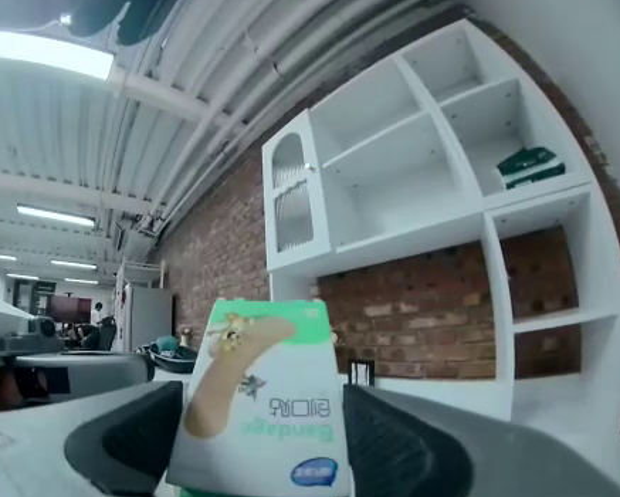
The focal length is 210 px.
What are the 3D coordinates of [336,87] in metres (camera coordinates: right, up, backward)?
(0.218, 1.070, -1.325)

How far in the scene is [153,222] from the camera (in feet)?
9.27

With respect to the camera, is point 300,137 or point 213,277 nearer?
point 300,137

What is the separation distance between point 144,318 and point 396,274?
8.655 feet

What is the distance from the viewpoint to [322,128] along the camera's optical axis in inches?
38.02

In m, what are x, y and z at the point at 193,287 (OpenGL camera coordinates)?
(-1.278, -0.417, -2.123)

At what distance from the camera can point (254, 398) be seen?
3.04 inches

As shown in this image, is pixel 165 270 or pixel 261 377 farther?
pixel 165 270

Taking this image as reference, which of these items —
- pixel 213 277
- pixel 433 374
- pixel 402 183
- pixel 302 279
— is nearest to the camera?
pixel 433 374

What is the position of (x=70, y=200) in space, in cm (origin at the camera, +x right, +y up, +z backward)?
(-342.7, 87.1, -198.5)

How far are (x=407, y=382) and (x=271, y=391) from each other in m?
0.79

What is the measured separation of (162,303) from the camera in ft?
7.36

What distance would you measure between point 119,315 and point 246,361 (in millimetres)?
3296

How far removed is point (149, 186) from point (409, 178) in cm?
327.2

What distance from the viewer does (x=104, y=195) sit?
2317 millimetres

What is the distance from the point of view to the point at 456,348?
676 millimetres

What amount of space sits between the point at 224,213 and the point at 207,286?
73.0 cm

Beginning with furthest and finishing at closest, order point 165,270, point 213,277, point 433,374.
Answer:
point 165,270
point 213,277
point 433,374

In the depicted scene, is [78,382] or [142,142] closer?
[78,382]

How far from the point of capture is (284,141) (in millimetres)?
984

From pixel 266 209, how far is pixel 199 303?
1.56 m

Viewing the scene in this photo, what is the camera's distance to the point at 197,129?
5.115 ft

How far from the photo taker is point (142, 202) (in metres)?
2.78
